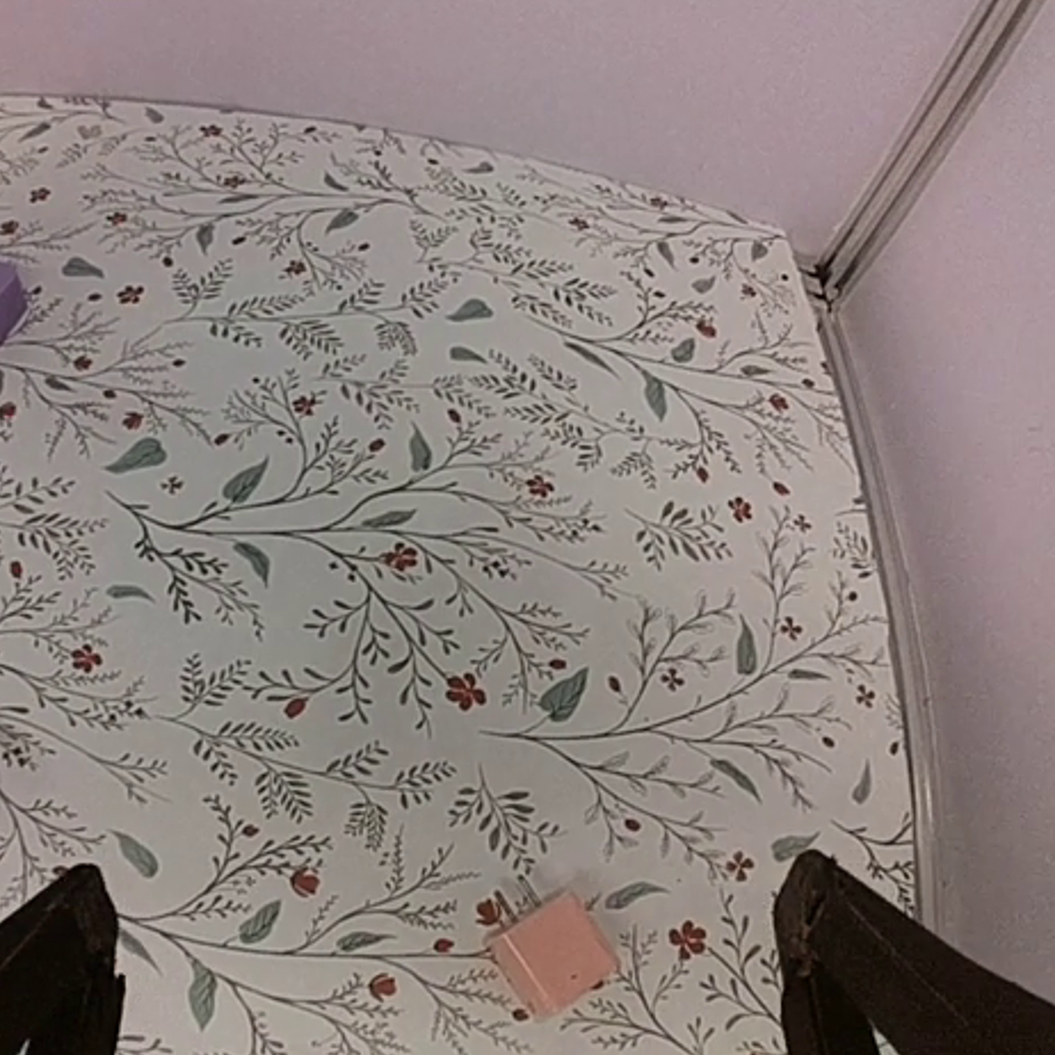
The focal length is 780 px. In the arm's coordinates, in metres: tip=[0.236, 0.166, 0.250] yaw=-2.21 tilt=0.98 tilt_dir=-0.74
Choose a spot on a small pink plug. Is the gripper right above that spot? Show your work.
Small pink plug: at (553, 957)
Going straight down, the gripper lands at: (357, 930)
Offset right in the picture ≈ 0.078 m
Offset up in the picture ≈ -0.013 m
Picture right, in the arm's axes = (cos(yaw), sin(yaw)) = (cos(-2.21), sin(-2.21)) = (-0.597, -0.803)
Picture up, in the arm's axes = (-sin(yaw), cos(yaw)) = (0.803, -0.597)
Move = offset right * picture right + offset up * picture up = 0.078 * (-0.597, -0.803) + (-0.013) * (0.803, -0.597) = (-0.057, -0.055) m
Target = tip + move = (0.236, 0.166) + (-0.057, -0.055) = (0.179, 0.111) m
Distance to move = sqrt((-0.057)^2 + (-0.055)^2) = 0.079 m
Lined up (within 0.02 m)? 0.079 >= 0.02, so no
